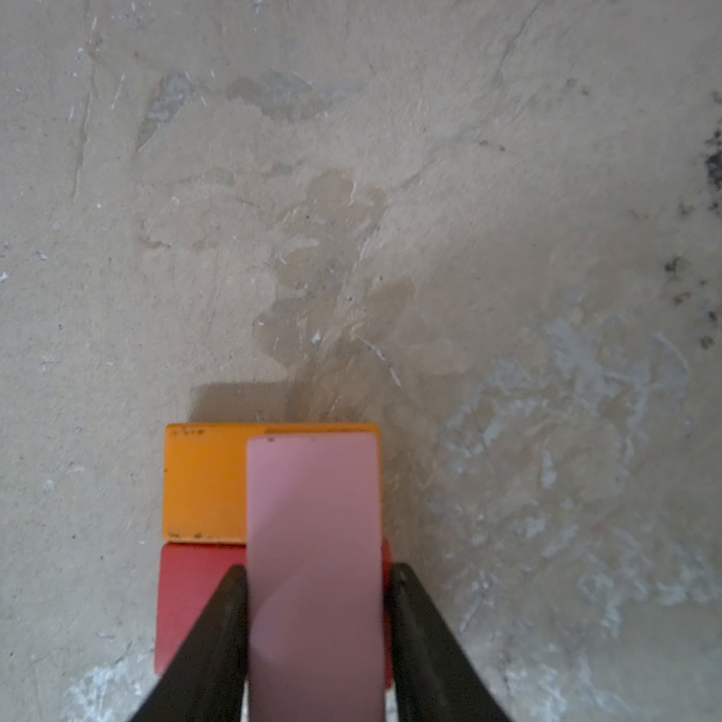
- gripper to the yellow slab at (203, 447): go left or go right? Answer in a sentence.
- Aligning the TCP with the yellow slab at (203, 447) requires a shift to the left.
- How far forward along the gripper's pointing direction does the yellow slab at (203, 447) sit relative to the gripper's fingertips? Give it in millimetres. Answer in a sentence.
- The remaining forward travel before the fingers are even with the yellow slab at (203, 447) is 25 mm.
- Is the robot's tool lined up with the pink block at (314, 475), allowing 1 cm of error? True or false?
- False.
